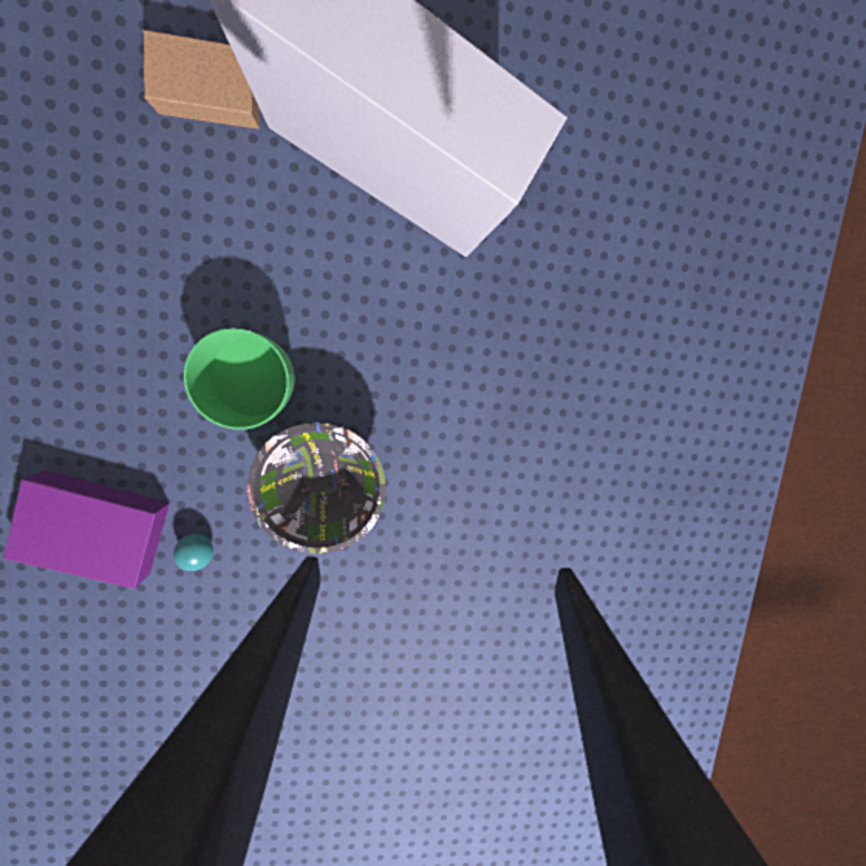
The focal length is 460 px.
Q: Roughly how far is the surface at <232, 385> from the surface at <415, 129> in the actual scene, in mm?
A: 230 mm
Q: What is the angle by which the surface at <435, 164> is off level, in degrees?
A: 90 degrees
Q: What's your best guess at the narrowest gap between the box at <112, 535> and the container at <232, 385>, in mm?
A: 91 mm
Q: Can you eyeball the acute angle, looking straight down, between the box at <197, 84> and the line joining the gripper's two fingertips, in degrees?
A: 3 degrees
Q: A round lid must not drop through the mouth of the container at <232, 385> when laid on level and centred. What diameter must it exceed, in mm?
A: 67 mm
